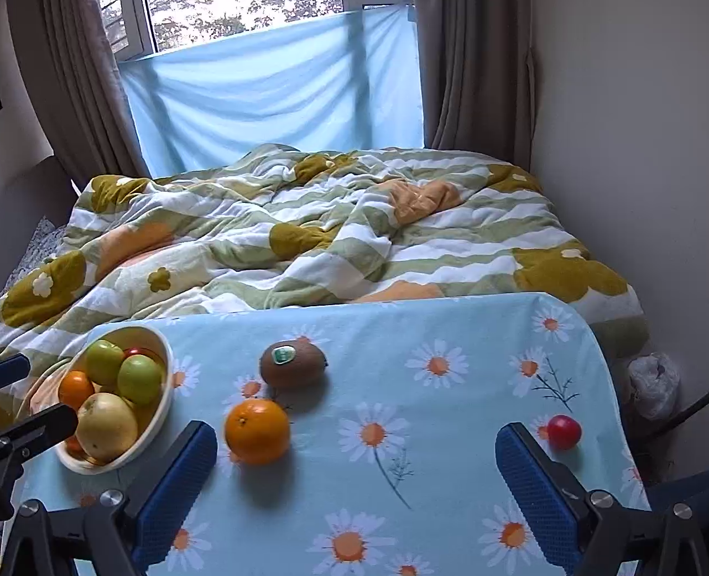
how far between the kiwi at x=292, y=364 and the table at x=463, y=352
Tell me briefly. roughly 0.175 m
What's the depth of the small red fruit at x=563, y=432 in this frame? Tell me briefly. Close to 0.239 m.
Depth comparison between the cream bowl at x=163, y=402 and the striped floral quilt at x=296, y=229: which is farther? Tell me briefly. The striped floral quilt is further.
Could you estimate how far point x=499, y=109 is from the camera? Tell me briefly. Depth: 1.172 m.
I'm wondering how far point x=305, y=151 is from the striped floral quilt at x=296, y=229. Tell me briefly. Somewhere around 0.840 m.
Find the distance between point x=233, y=396 and the camera. Tell me briefly. Roughly 0.323 m from the viewpoint.
